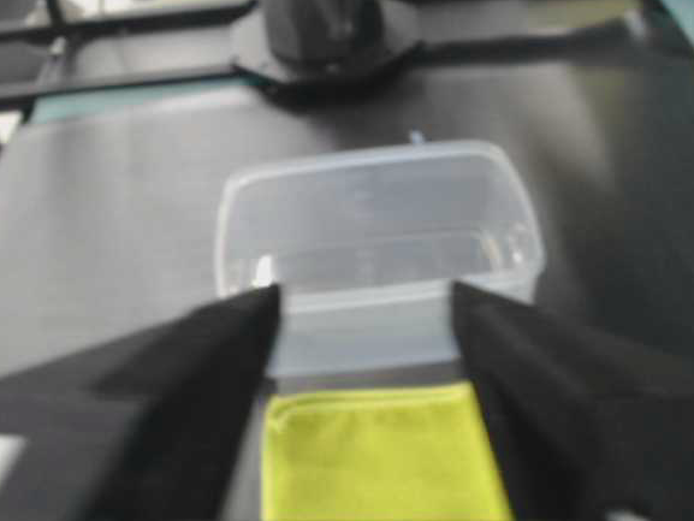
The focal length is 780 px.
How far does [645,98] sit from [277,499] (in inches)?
18.69

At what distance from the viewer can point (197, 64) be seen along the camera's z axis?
76.9cm

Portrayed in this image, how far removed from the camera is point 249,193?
20.97 inches

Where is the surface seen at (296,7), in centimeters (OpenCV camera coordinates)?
(-4.5, -22.7, 70.5)

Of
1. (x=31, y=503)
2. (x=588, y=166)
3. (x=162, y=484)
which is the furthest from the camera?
(x=588, y=166)

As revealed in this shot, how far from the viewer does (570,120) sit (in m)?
0.654

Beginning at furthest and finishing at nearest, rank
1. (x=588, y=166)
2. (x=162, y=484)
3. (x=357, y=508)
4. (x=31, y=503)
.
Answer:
1. (x=588, y=166)
2. (x=357, y=508)
3. (x=162, y=484)
4. (x=31, y=503)

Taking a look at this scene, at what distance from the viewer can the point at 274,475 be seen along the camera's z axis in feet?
1.363

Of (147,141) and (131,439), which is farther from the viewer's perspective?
(147,141)

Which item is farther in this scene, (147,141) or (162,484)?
(147,141)

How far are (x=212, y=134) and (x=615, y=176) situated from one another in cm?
33.3

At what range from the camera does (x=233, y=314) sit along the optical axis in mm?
128

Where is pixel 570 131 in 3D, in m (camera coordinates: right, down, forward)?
(0.184, -0.106, 0.644)

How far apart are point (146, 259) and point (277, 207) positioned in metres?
0.106

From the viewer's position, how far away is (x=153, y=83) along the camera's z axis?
2.427 ft

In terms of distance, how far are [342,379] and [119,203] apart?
25.4cm

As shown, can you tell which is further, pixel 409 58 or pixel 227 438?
pixel 409 58

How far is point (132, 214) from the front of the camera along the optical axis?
1.979 ft

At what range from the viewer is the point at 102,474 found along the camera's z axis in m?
0.078

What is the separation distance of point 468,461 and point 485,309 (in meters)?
0.302

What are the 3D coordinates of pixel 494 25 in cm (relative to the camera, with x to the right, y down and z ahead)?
(15.1, -23.9, 79.9)

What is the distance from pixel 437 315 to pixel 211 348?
1.148 ft

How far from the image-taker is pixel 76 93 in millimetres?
736
